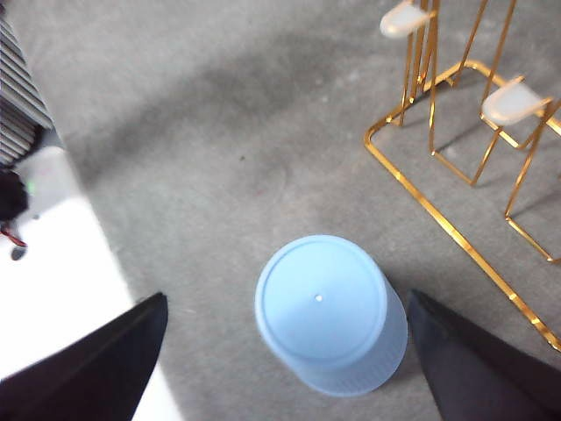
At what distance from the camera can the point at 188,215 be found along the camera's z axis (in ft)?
1.223

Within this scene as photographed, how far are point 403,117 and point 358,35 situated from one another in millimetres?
112

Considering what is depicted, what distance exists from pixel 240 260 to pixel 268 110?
15.7cm

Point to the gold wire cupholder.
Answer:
(438, 217)

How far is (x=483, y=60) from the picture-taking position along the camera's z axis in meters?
0.365

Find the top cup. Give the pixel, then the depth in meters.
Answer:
[320, 303], 0.208 meters

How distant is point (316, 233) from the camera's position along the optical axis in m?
0.337

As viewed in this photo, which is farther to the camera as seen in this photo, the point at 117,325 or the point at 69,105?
the point at 69,105

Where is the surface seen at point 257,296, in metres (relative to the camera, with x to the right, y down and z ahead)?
(-0.017, 0.048, 0.218)

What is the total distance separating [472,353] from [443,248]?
23.8 centimetres

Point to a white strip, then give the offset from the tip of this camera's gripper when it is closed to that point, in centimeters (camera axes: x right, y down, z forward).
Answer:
[53, 288], offset (-22.1, 4.6, 25.1)

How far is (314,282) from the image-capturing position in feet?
0.698

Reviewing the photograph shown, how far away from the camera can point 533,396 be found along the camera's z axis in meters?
0.069

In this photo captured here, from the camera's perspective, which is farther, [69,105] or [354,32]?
[69,105]

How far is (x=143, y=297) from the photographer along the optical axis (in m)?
0.350

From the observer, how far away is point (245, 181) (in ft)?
1.222

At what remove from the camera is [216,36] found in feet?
1.499

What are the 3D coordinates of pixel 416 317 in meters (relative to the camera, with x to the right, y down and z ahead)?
(0.037, 0.031, 0.113)

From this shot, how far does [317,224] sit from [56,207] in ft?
0.903

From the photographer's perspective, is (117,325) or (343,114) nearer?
(117,325)
